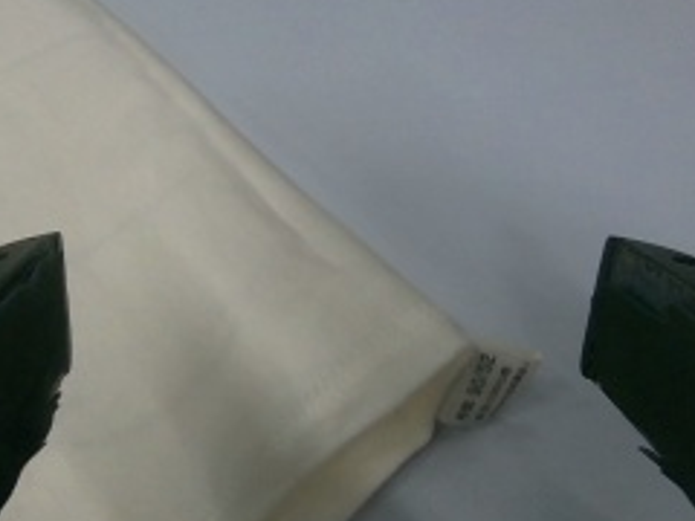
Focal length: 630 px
depth from camera for the small white label seen at [490, 389] 0.132 m
what is distance of the spot at pixel [244, 296] to the camera 0.145 m
Depth to the spot at pixel [487, 108], please. 0.169 m
Under 0.08 m from the camera, the spot at pixel [574, 299]? nope
From the small white label seen at [490, 389], how far is the spot at pixel [569, 24]? 0.110 m
Which one is less deep in the scene, the spot at pixel [693, 450] or the spot at pixel [53, 102]? the spot at pixel [693, 450]
